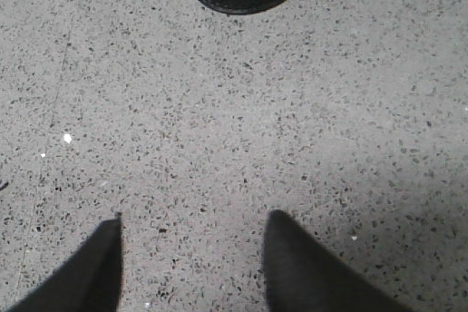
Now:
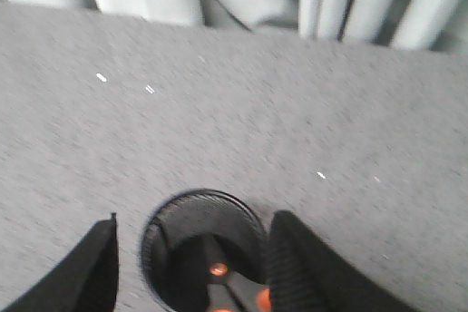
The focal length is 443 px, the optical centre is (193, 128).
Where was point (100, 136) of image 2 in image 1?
out of view
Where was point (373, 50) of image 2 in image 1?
out of view
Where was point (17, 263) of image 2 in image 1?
[22, 1]
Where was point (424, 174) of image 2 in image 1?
out of view
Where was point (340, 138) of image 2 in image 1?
out of view
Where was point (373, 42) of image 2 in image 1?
out of view
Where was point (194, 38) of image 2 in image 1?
out of view
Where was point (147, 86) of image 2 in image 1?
out of view
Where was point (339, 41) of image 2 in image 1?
out of view
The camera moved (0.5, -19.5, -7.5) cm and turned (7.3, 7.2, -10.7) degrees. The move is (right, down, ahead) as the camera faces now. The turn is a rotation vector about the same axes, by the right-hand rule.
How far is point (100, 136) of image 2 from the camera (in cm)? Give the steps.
Same point in image 1: out of view, so can't triangulate
Depth by eye ≈ 45.5 cm
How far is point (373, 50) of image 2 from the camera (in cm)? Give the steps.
Same point in image 1: out of view, so can't triangulate
Depth by eye ≈ 49.3 cm
